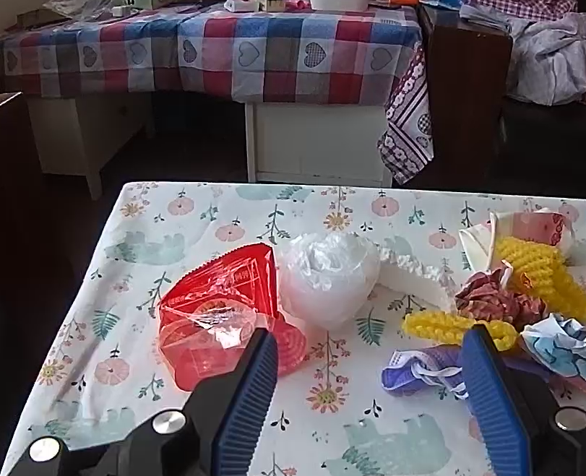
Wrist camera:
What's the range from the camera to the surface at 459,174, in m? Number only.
0.989
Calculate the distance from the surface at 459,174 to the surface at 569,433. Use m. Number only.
1.002
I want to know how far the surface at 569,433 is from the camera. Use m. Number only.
0.065
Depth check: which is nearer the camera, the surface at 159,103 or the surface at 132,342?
surface at 132,342
